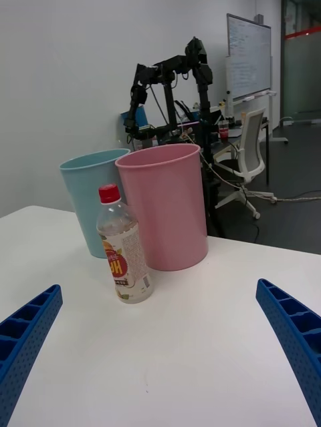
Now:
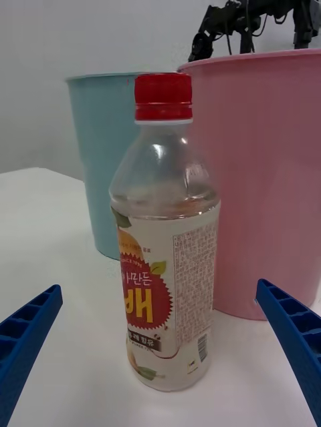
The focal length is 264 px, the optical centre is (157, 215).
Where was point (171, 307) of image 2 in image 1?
[127, 265]
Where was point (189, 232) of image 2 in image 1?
[127, 236]
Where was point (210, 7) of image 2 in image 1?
[138, 66]
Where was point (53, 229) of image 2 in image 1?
[61, 249]
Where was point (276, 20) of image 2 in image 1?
[183, 76]
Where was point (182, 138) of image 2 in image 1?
[118, 205]
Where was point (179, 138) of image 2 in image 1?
[117, 205]
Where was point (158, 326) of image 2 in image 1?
[125, 274]
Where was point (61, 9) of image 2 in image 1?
[18, 68]
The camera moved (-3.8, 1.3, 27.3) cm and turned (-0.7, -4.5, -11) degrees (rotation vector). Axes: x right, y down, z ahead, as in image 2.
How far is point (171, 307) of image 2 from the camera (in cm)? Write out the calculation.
In image 1: (127, 265)
Lens distortion: small
Without the rotation = (127, 265) rotated by (0.7, 4.5, 11) degrees = (139, 257)
Parallax in y = 257 - 307 = -50 px
Pixels from centre = 257 - 215 = 42 px
Depth = (focal length × move down - pixels from centre × move ahead) / parallax = (264 × 1.3 - 42 × 27.3) / (-50) = (343.2 - 1146.6) / (-50) = -803.4 / (-50) = 16.1 cm
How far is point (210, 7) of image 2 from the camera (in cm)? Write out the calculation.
In image 1: (138, 66)
Lens distortion: too large to triangulate
Depth by eye ≈ 79.2 cm
